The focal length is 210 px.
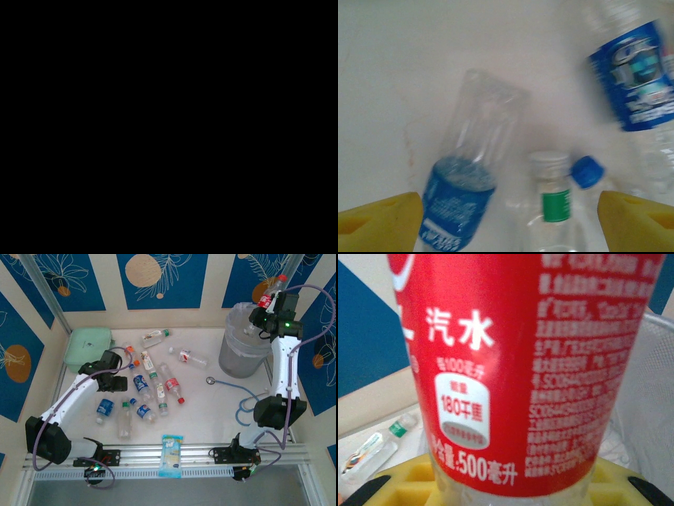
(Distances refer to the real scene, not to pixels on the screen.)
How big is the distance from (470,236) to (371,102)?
18.2cm

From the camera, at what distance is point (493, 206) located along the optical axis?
237 mm

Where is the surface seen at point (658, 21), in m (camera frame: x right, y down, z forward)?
(0.154, -0.105, 0.207)

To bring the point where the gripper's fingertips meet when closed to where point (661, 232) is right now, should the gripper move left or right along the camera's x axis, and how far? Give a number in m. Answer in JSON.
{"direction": "right", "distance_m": 0.043}

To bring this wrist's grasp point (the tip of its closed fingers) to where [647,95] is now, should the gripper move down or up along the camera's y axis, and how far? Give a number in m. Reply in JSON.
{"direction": "up", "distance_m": 0.058}

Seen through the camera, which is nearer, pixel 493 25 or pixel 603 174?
pixel 603 174

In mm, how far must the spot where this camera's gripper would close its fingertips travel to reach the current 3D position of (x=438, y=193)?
104

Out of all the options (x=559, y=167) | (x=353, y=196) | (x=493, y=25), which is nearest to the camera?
(x=559, y=167)

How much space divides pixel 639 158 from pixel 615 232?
0.573 feet

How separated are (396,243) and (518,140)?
0.539ft

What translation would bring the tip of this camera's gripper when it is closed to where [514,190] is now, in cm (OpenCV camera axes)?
(0.8, 3.9, 14.0)

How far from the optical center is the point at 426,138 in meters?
0.233

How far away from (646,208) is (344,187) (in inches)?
11.96

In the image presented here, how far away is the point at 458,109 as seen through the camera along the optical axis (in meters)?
0.228

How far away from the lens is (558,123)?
22.3 centimetres

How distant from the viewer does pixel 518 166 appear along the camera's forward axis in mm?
230

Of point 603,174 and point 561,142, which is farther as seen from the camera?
point 561,142

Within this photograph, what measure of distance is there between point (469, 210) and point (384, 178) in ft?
0.421

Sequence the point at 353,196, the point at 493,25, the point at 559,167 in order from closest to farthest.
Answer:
the point at 559,167
the point at 493,25
the point at 353,196

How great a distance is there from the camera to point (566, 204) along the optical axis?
0.187 meters

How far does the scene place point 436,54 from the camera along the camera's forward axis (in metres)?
0.223

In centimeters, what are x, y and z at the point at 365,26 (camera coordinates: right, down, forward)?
(-15.4, -10.9, 22.5)

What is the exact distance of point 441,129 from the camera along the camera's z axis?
23.1 centimetres

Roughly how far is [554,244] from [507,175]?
0.098 m

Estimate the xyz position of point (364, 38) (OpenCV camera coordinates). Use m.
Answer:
(-0.157, -0.096, 0.226)

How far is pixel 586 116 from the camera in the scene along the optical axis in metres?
0.220

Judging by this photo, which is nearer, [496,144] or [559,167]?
[559,167]
